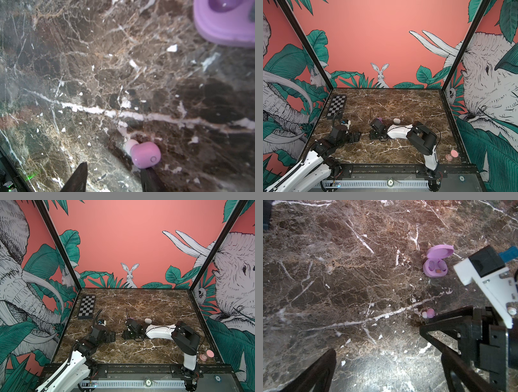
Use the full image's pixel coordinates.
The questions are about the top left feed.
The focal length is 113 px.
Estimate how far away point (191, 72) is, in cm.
7.4
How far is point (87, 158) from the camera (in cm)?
13.2
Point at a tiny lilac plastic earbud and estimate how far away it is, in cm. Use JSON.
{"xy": [144, 154], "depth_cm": 8.1}
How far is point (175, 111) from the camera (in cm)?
8.1
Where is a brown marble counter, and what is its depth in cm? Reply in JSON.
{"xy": [76, 78], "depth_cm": 12.9}
